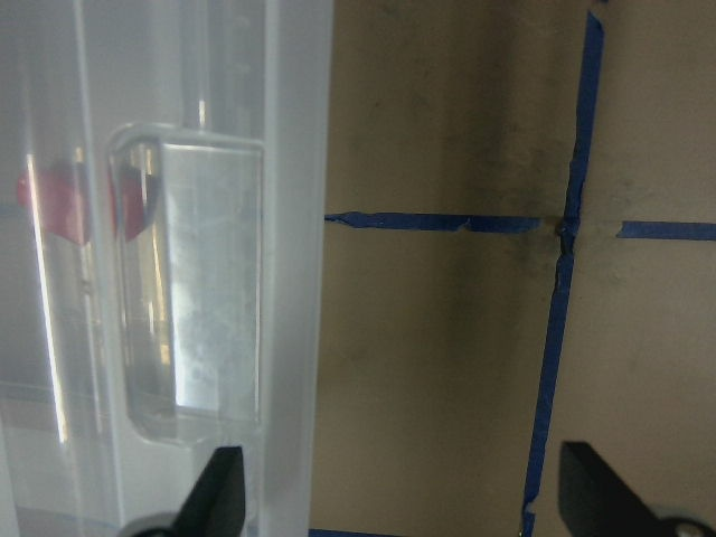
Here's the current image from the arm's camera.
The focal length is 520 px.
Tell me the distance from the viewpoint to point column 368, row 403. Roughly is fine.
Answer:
14 in
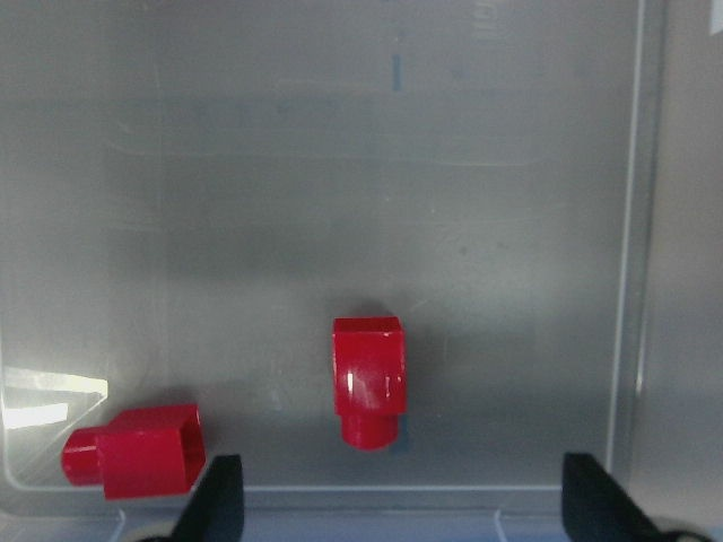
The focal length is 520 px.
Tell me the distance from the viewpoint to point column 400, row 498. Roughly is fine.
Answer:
11 in
